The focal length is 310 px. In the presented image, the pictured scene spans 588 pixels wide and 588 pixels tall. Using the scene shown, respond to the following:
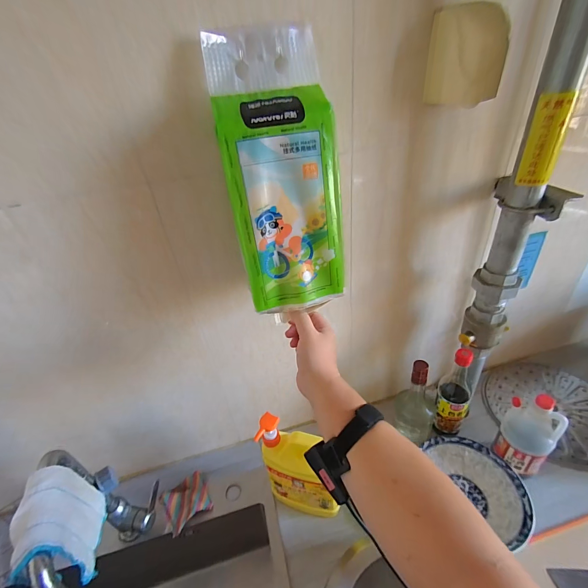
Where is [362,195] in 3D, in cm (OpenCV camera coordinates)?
(11.4, -16.4, 51.4)

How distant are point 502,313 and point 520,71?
0.399 meters

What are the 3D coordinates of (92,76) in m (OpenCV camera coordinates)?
(-0.233, -0.252, 0.358)

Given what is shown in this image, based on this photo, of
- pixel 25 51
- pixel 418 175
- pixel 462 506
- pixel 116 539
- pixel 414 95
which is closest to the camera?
pixel 462 506

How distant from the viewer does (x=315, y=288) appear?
17.56 inches

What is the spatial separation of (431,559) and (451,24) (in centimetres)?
58.0

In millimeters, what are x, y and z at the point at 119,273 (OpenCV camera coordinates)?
(-281, -34, 498)

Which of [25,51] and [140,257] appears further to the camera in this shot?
[140,257]

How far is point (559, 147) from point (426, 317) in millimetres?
387

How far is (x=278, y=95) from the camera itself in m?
0.374

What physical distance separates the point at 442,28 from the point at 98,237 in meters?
0.551

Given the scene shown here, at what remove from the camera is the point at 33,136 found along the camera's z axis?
1.237 ft

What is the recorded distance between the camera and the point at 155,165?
42.0 cm

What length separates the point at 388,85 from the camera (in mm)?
433

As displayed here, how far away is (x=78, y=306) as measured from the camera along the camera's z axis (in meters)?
0.509

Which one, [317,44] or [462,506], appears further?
[317,44]

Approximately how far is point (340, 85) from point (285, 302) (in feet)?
1.013

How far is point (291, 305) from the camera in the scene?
0.442 meters

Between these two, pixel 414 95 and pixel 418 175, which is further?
pixel 418 175

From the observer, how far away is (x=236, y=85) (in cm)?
37.5

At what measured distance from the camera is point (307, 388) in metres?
0.403

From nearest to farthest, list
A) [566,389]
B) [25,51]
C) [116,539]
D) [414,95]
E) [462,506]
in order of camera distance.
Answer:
[462,506], [25,51], [414,95], [116,539], [566,389]

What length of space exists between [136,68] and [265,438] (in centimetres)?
58.3
